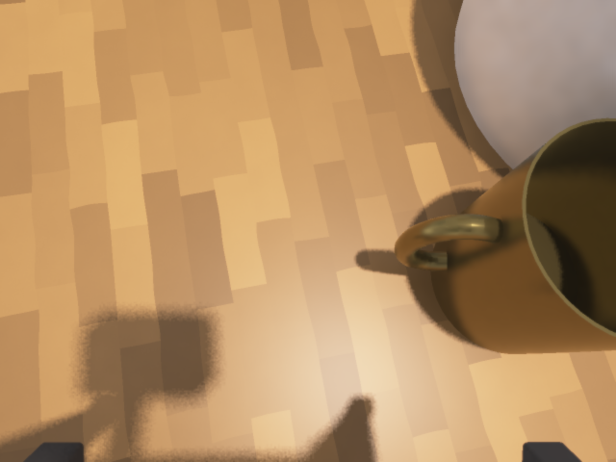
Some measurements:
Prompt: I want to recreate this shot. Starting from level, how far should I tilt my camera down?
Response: 73°

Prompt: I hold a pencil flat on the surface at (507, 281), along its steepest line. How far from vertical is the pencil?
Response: 0°

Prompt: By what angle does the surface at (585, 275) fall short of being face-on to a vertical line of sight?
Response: 89°

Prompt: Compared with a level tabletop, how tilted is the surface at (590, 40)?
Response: 89°

